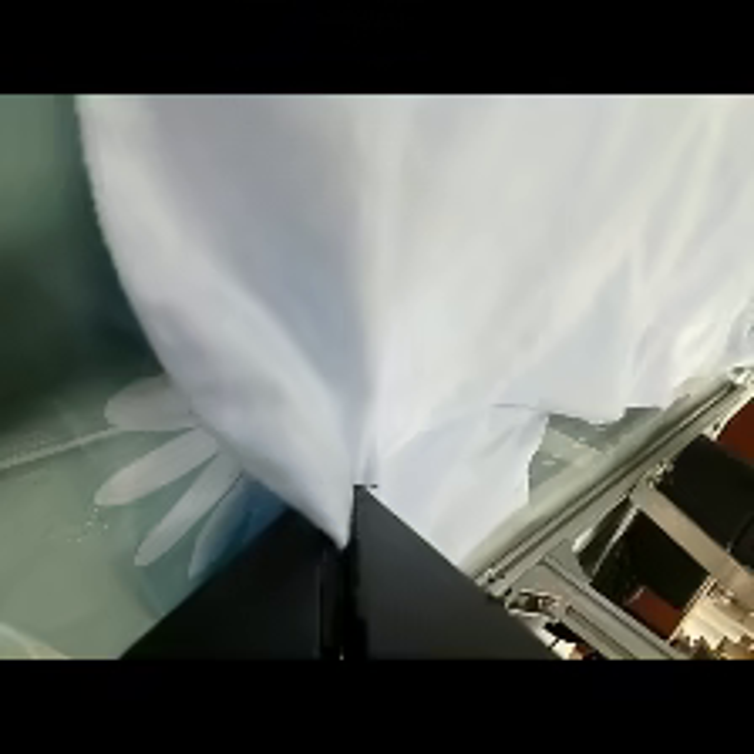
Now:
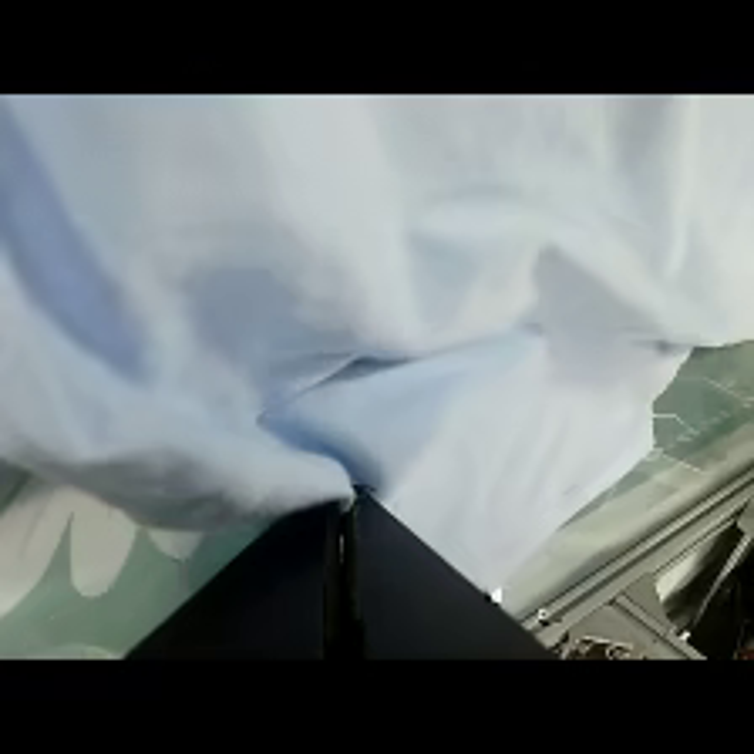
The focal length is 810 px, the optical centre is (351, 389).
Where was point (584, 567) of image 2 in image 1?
[520, 534]
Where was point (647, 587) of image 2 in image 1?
[567, 549]
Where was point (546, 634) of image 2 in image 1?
[494, 588]
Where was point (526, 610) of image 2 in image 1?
[477, 570]
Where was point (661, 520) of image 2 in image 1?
[576, 495]
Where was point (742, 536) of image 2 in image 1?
[631, 507]
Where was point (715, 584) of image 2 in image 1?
[607, 546]
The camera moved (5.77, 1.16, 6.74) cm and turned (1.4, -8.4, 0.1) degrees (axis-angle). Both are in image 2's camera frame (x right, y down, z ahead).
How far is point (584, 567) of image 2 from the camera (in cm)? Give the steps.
Match in image 1: (520, 534)
Lens distortion: small
Without the rotation = (520, 534) rotated by (-1.4, 8.4, -0.1) degrees = (650, 561)
Disparity in x = 650 - 584 = 66 px
Pixels from centre = 650 - 351 = 299 px
Depth = (focal length * move right - pixels from centre * move ahead) / disparity = (810 * 5.77 - 299 * 6.74) / 66 = (4673.7 - 2015.26) / 66 = 2658.44 / 66 = 40.3 cm
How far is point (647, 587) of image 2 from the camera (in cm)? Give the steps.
Match in image 1: (567, 549)
Lens distortion: small
Without the rotation = (567, 549) rotated by (-1.4, 8.4, -0.1) degrees = (702, 578)
Disparity in x = 702 - 647 = 55 px
Pixels from centre = 702 - 351 = 351 px
Depth = (focal length * move right - pixels from centre * move ahead) / disparity = (810 * 5.77 - 351 * 6.74) / 55 = (4673.7 - 2365.74) / 55 = 2307.96 / 55 = 42.0 cm
